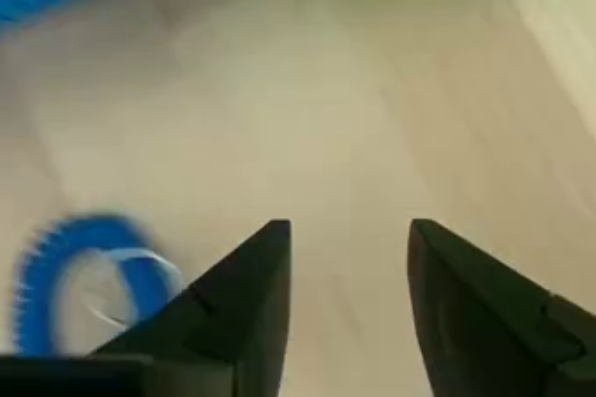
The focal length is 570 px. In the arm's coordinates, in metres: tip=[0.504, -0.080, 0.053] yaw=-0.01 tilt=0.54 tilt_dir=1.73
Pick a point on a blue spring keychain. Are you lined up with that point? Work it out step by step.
Blue spring keychain: pixel (92, 286)
Going straight down, the gripper lands at: (355, 247)
Gap right in the image ≈ -0.075 m
Gap up in the image ≈ -0.011 m
Image right, in the arm's axes = (cos(yaw), sin(yaw)) = (cos(-0.01), sin(-0.01)) = (1.000, -0.010)
Image up, in the arm's axes = (-sin(yaw), cos(yaw)) = (0.010, 1.000)
Move = gap right · image right + gap up · image up = -0.075 · (1.000, -0.010) + (-0.011) · (0.010, 1.000) = (-0.075, -0.010) m
Target = tip + move = (0.504, -0.080) + (-0.075, -0.010) = (0.429, -0.090) m
Length of the move = √((-0.075)² + (-0.010)²) = 0.076 m
Lined up (within 0.02 m)? 0.076 ≥ 0.02, so no
